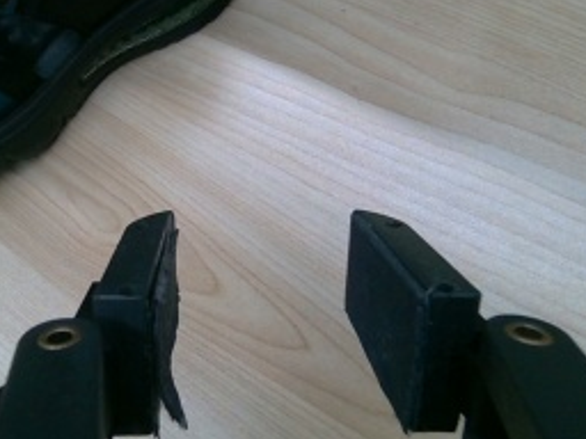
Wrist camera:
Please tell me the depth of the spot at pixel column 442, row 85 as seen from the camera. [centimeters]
approx. 21.7cm
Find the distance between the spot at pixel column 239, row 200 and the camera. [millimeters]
approx. 204mm
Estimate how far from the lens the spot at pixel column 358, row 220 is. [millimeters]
approx. 99mm
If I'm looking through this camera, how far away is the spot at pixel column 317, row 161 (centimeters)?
approx. 20.8cm
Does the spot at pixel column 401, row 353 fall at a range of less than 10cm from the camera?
yes
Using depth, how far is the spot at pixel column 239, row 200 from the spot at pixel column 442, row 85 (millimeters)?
approx. 97mm
